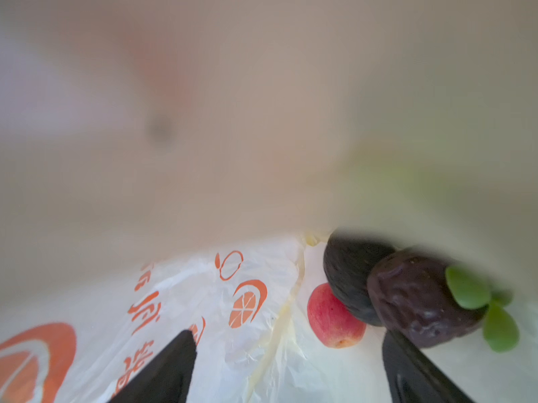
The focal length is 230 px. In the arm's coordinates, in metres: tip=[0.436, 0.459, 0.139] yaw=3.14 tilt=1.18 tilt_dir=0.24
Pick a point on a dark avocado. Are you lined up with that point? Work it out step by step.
Dark avocado: pixel (417, 308)
Spot straight below the gripper: (416, 278)
Offset right in the image ≈ 0.009 m
Offset up in the image ≈ -0.010 m
Image right, in the arm's axes = (cos(yaw), sin(yaw)) = (cos(3.14), sin(3.14)) = (-1.000, 0.002)
Image up, in the arm's axes = (-sin(yaw), cos(yaw)) = (-0.002, -1.000)
Move = offset right × image right + offset up × image up = 0.009 × (-1.000, 0.002) + (-0.010) × (-0.002, -1.000) = (-0.009, 0.010) m
Goal = tip + move = (0.436, 0.459) + (-0.009, 0.010) = (0.427, 0.469) m
Length of the move = √((-0.009)² + 0.010²) = 0.013 m
Lined up (within 0.02 m)? 0.013 < 0.02, so yes
